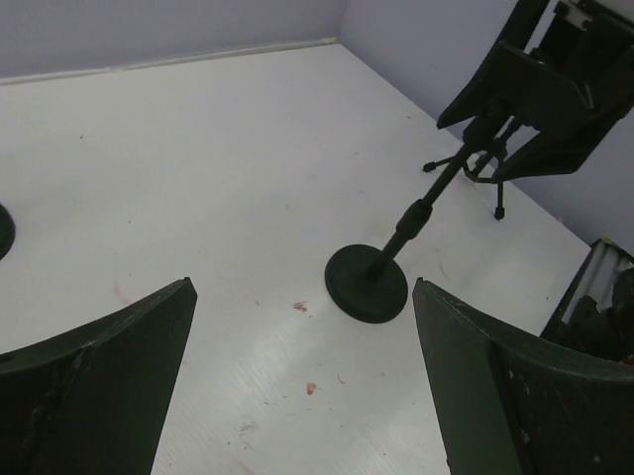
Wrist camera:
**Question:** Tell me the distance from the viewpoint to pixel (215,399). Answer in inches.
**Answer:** Around 13.9 inches.

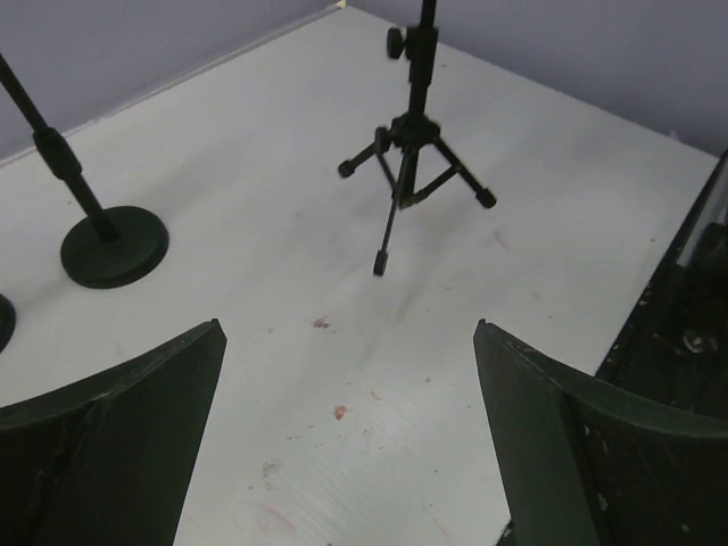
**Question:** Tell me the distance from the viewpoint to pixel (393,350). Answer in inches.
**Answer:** Around 16.9 inches.

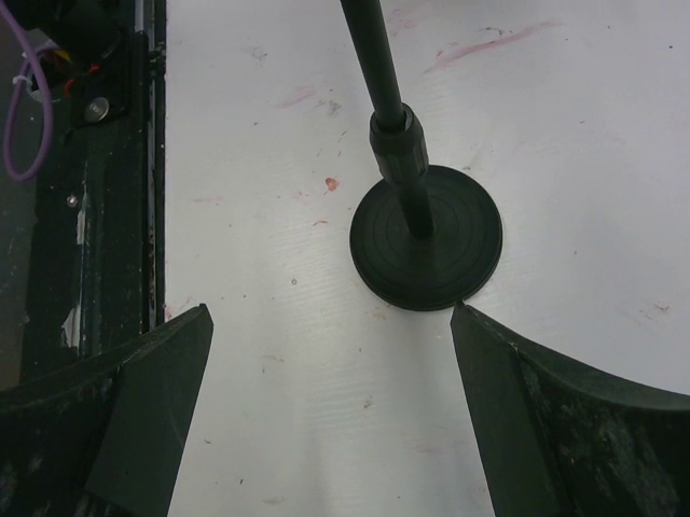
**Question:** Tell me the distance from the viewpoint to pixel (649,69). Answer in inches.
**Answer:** Around 12.2 inches.

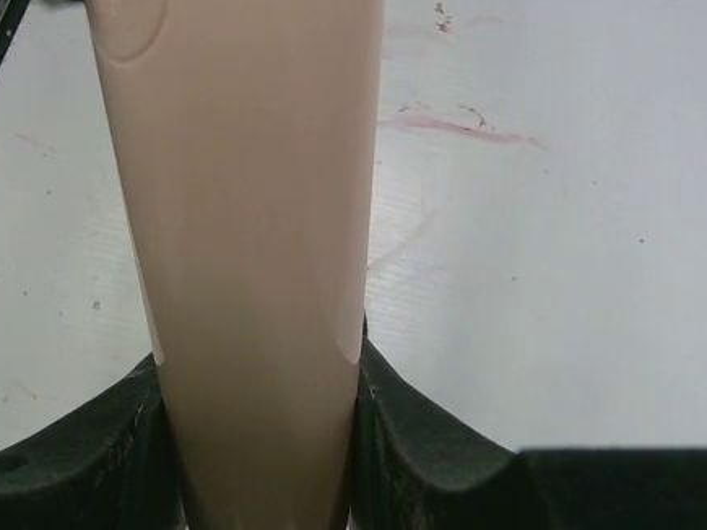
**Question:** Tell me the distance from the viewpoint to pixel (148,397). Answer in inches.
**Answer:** Around 3.9 inches.

